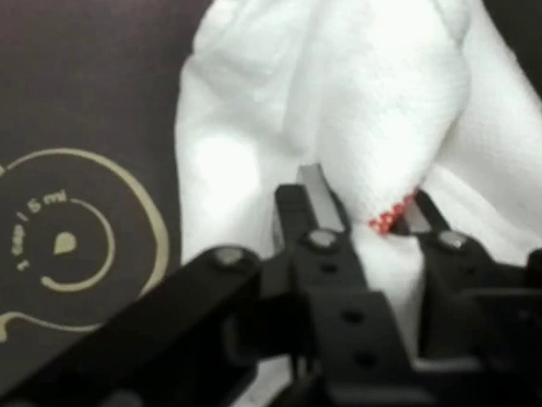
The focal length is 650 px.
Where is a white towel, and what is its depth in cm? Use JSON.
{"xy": [353, 73], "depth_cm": 14.0}
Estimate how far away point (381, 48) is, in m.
0.14
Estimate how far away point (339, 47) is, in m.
0.14
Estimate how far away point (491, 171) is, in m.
0.15
